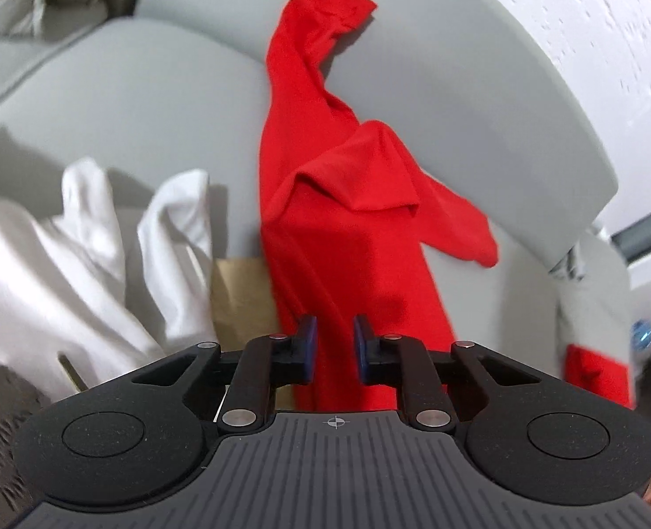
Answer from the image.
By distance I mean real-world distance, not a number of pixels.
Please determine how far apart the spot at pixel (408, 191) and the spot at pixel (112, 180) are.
24.2 centimetres.
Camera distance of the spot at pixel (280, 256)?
19.9 centimetres.
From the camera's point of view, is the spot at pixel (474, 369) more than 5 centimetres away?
Yes.
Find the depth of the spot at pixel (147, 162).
19.0 centimetres.
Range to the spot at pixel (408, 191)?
28.9 centimetres.
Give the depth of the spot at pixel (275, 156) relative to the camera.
23.4 centimetres.
